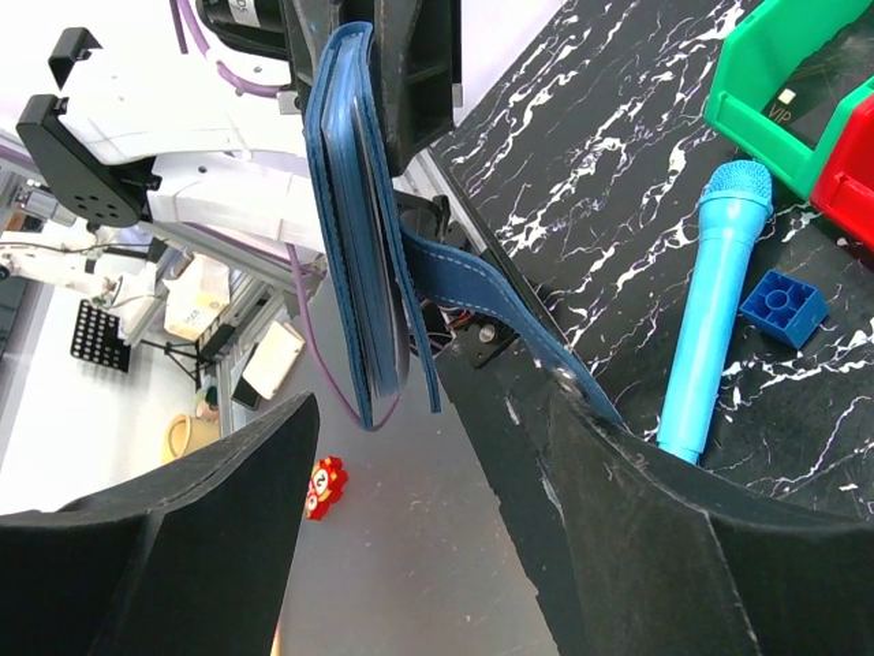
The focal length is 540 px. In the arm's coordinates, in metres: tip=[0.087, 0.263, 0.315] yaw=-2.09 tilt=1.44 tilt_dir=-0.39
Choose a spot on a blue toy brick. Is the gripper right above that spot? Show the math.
Blue toy brick: at (787, 308)
Going straight down, the gripper lands at: (757, 535)
Gap right in the image ≈ 0.063 m
Gap up in the image ≈ 0.124 m
Image right, in the arm's axes = (cos(yaw), sin(yaw)) = (cos(-2.09), sin(-2.09)) = (-0.496, -0.868)
Image up, in the arm's axes = (-sin(yaw), cos(yaw)) = (0.868, -0.496)
Move = gap right × image right + gap up × image up = 0.063 × (-0.496, -0.868) + 0.124 × (0.868, -0.496) = (0.076, -0.116) m
Goal = tip + move = (0.087, 0.263) + (0.076, -0.116) = (0.163, 0.147) m
Distance to move = √(0.076² + (-0.116)²) = 0.139 m
Lined up (within 0.02 m)? 0.139 ≥ 0.02, so no
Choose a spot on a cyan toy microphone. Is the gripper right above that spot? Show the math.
Cyan toy microphone: at (735, 208)
Going straight down, the gripper lands at: (757, 535)
Gap right in the image ≈ 0.055 m, ignoring height (the point only appears left of the landing spot because of the viewpoint)
Gap up in the image ≈ 0.208 m
Image right, in the arm's axes = (cos(yaw), sin(yaw)) = (cos(-2.09), sin(-2.09)) = (-0.496, -0.868)
Image up, in the arm's axes = (-sin(yaw), cos(yaw)) = (0.868, -0.496)
Move = gap right × image right + gap up × image up = 0.055 × (-0.496, -0.868) + 0.208 × (0.868, -0.496) = (0.153, -0.151) m
Goal = tip + move = (0.087, 0.263) + (0.153, -0.151) = (0.240, 0.112) m
Distance to move = √(0.153² + (-0.151)²) = 0.215 m
Lined up (within 0.02 m)? 0.215 ≥ 0.02, so no
